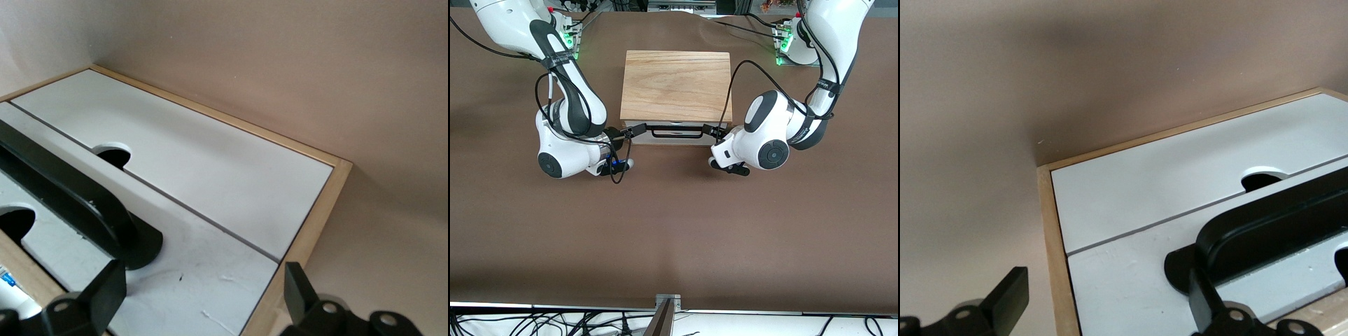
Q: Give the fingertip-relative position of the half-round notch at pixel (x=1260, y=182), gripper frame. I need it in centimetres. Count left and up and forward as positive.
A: -12.0, 4.8, 6.1
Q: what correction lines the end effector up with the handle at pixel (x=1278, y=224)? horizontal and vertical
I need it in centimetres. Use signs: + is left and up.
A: -9.8, 3.2
